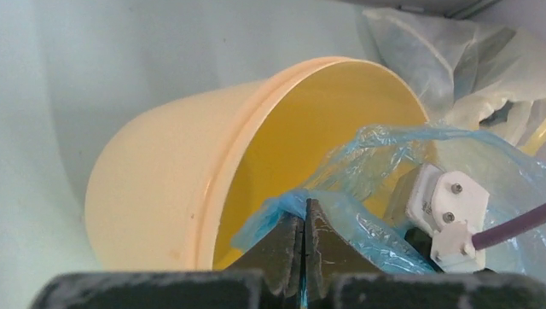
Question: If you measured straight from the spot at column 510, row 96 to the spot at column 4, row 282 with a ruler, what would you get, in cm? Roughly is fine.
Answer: 75

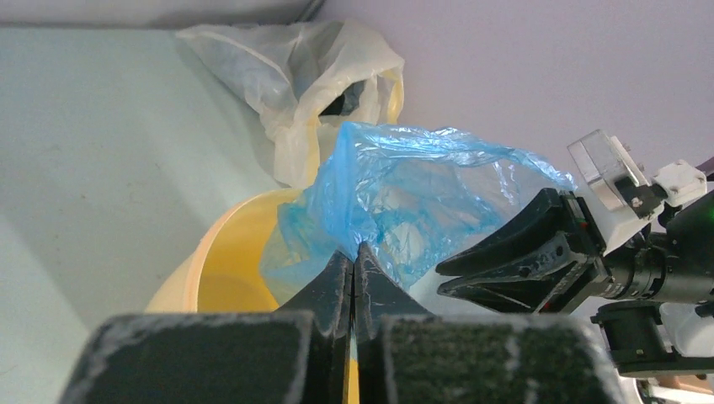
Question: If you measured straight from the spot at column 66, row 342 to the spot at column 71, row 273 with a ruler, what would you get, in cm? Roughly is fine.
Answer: 8

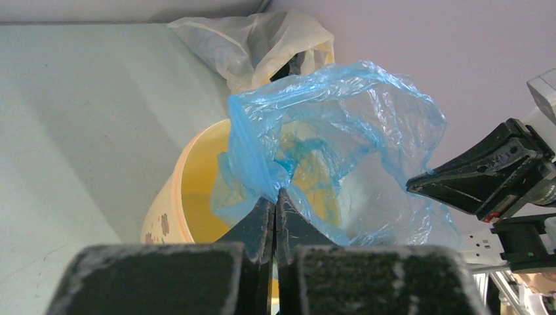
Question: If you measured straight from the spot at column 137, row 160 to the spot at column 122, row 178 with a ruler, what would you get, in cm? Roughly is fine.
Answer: 4

